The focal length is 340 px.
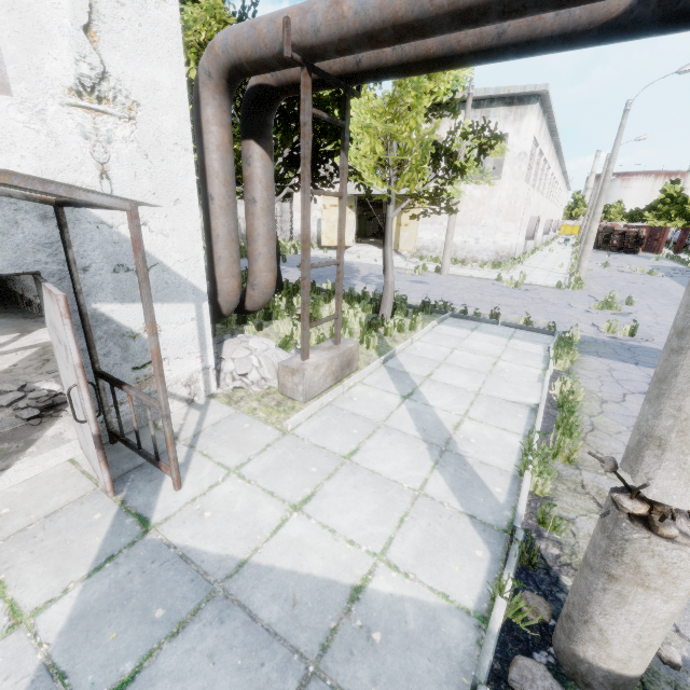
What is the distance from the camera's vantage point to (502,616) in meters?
2.69

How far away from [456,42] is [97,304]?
5.35 m

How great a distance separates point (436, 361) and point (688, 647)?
5.44m

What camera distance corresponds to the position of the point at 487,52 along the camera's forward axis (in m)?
4.09

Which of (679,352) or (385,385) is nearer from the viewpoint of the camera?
(679,352)

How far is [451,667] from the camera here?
2.48 m

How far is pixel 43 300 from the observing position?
11.4ft

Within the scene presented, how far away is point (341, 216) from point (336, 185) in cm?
2502

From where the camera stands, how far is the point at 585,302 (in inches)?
560

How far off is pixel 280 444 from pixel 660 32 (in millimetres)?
6142

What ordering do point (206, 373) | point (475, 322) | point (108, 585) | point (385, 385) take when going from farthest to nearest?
point (475, 322) → point (385, 385) → point (206, 373) → point (108, 585)

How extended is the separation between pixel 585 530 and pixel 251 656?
3.42m

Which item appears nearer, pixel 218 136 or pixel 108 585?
pixel 108 585

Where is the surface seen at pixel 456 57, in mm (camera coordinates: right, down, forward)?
(1378, -3549, 4262)

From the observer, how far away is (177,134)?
14.8 feet

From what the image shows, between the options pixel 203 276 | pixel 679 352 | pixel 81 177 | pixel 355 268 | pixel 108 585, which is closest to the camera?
pixel 679 352

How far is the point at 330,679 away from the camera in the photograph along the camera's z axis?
238 centimetres

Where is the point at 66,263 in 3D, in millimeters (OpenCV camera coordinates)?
(-3085, -901, 3818)

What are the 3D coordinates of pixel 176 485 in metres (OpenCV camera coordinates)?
(-1.89, 1.58, 3.86)

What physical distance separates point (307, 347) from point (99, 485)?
3326mm

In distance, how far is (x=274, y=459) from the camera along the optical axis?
4.45 metres

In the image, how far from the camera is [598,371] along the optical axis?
7.60m
